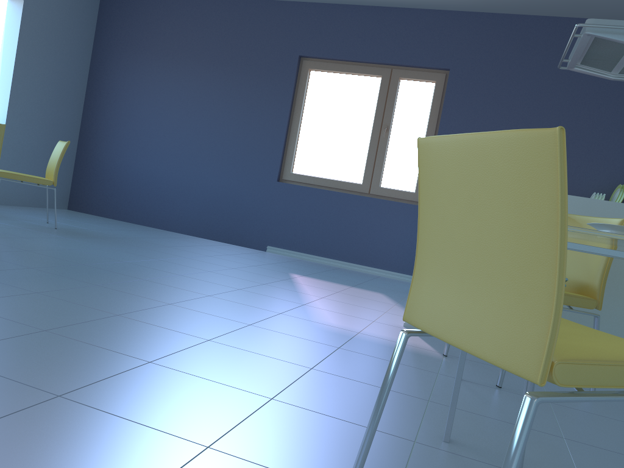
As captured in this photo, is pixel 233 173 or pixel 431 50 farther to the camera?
pixel 233 173

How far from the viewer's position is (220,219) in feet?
18.4

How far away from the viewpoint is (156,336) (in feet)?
6.04

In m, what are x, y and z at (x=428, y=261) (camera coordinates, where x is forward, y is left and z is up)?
(1.04, -0.22, -0.05)

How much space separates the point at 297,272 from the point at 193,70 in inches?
108

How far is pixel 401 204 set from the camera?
503 cm

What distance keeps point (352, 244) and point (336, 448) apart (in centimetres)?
398

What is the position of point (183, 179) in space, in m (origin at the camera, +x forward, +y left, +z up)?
(5.73, 1.37, 0.58)

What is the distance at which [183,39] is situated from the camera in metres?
5.74

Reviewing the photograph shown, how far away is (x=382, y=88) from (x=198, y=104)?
1.94 metres

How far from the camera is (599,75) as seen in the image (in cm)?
309

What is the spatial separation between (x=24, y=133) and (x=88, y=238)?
7.02 ft

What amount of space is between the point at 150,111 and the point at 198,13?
3.75ft

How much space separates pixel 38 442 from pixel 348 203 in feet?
14.1

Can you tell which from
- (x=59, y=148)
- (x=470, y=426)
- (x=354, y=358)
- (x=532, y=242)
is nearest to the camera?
(x=532, y=242)

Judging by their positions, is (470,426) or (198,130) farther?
(198,130)

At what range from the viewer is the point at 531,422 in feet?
2.57

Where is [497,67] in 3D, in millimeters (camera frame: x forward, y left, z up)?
(4775, -1640, 1467)

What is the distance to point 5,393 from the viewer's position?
47.2 inches

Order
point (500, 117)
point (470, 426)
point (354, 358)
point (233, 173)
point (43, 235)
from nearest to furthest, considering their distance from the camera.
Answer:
point (470, 426) → point (354, 358) → point (43, 235) → point (500, 117) → point (233, 173)

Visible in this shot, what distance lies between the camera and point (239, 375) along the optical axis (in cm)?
160

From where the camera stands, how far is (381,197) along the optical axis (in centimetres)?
514

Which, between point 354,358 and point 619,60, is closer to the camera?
point 354,358
